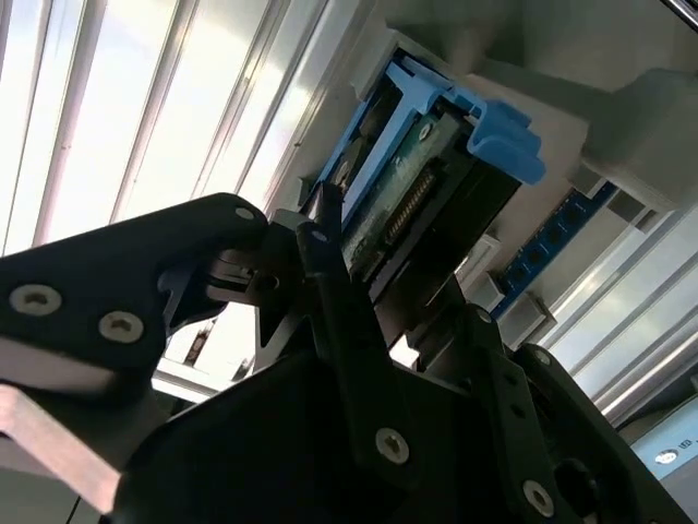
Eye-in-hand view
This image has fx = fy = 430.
[request] distance from camera to the spot at pixel (513, 367)?
[reply] about 9.7cm
[request] distance from camera to the spot at pixel (163, 326)?
[reply] about 7.0cm
[request] distance from camera to the spot at pixel (654, 180)?
[reply] about 11.4cm
[request] distance from camera to the spot at pixel (19, 165)?
[reply] about 25.5cm
[request] distance from camera to the spot at pixel (421, 473)?
[reply] about 6.3cm
[request] distance from camera to the spot at pixel (568, 344)?
[reply] about 33.9cm
[request] Estimate depth: the spot at pixel (534, 326).
[reply] about 29.0cm
[request] Measure the spot at pixel (421, 473) to the spot at pixel (654, 180), straight line.
[reply] about 10.2cm
